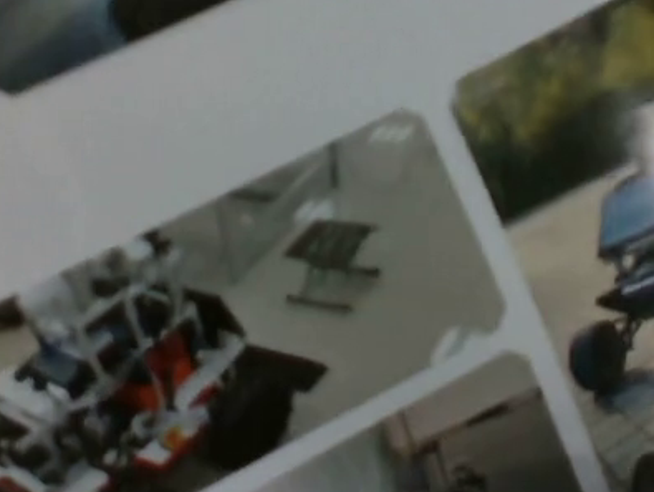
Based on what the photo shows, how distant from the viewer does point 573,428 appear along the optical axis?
0.12 meters

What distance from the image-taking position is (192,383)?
0.10 meters

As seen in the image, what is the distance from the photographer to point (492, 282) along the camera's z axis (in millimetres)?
113

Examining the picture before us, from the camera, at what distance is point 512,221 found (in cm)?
11.4

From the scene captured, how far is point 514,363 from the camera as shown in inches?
4.50

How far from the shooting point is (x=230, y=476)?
106 mm

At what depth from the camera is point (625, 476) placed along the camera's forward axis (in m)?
0.12

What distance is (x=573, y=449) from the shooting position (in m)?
0.12

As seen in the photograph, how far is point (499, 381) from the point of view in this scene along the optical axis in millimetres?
114
